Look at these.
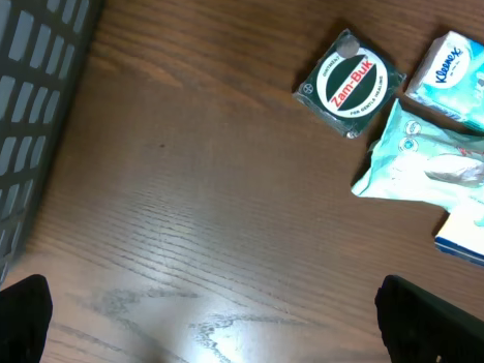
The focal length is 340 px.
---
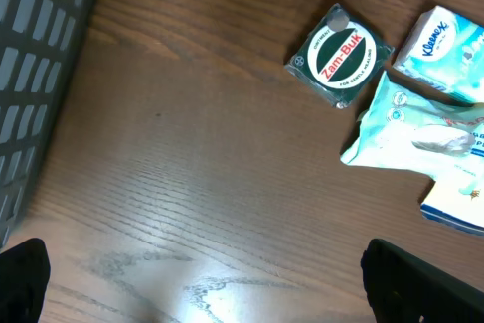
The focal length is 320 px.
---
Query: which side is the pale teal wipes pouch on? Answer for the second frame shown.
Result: right
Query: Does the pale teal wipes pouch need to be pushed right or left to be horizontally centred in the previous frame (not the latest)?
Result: left
